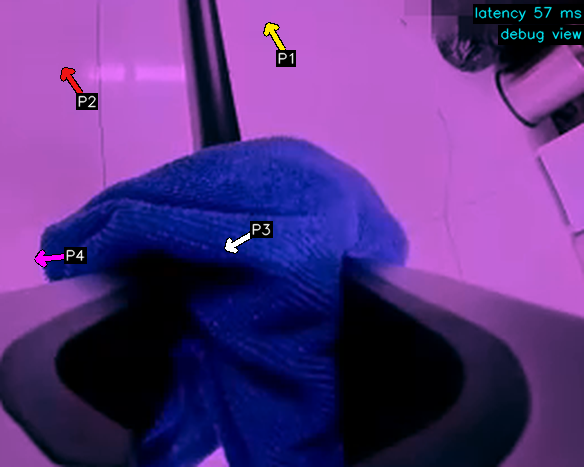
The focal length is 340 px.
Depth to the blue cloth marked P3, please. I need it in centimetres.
8.3
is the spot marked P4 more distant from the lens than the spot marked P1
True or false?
False
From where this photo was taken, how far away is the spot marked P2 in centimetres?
43.4
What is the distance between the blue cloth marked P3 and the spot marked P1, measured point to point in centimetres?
70.4
